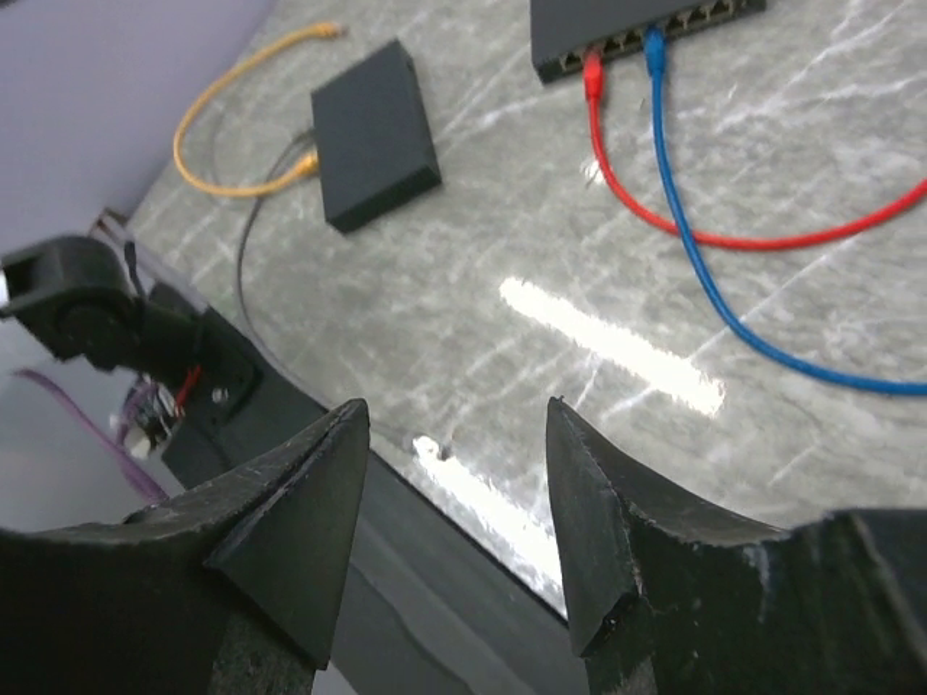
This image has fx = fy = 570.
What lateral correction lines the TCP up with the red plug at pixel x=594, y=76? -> Right: 8.8 centimetres
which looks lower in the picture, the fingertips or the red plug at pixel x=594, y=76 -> The fingertips
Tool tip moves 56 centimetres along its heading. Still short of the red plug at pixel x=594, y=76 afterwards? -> No
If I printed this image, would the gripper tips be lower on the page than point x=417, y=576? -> No
